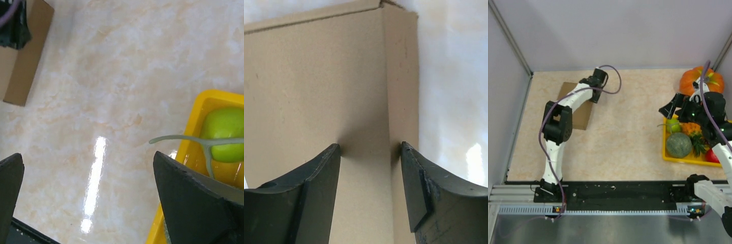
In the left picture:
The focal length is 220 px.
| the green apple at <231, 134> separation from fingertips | 20.4 cm. |
